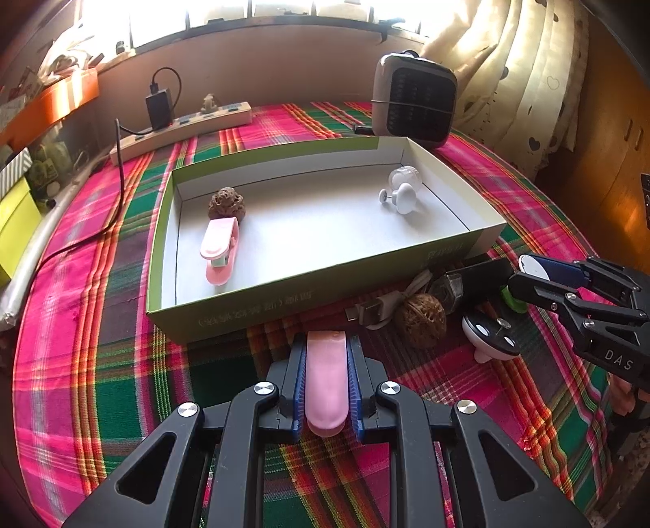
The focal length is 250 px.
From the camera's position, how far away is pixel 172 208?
0.165 metres

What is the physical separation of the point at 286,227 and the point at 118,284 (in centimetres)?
14.0

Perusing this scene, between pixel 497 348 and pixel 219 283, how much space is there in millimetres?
159

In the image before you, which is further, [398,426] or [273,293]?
[273,293]

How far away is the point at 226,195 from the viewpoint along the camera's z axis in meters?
0.159

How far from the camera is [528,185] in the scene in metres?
0.304

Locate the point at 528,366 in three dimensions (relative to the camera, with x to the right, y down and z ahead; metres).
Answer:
(0.139, 0.062, 0.120)

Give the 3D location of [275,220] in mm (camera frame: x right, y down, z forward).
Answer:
(-37, -42, 183)

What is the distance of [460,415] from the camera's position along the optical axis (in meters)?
0.060

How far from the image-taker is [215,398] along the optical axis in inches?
4.19

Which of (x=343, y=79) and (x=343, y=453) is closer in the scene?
(x=343, y=453)

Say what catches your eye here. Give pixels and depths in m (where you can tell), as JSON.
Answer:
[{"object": "green cardboard box", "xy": [284, 296], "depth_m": 0.119}, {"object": "white knob", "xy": [401, 197], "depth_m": 0.185}, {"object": "small clear jar", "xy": [401, 176]}, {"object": "pink clip", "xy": [326, 385], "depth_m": 0.093}, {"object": "walnut", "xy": [227, 202], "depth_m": 0.159}]

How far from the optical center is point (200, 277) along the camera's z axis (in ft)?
0.483

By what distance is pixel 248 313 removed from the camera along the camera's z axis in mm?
119

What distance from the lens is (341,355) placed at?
0.102 metres

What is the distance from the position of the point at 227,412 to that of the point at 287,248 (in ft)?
0.389

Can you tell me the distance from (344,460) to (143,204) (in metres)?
0.271

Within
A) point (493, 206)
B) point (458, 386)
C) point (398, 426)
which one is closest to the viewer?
point (398, 426)
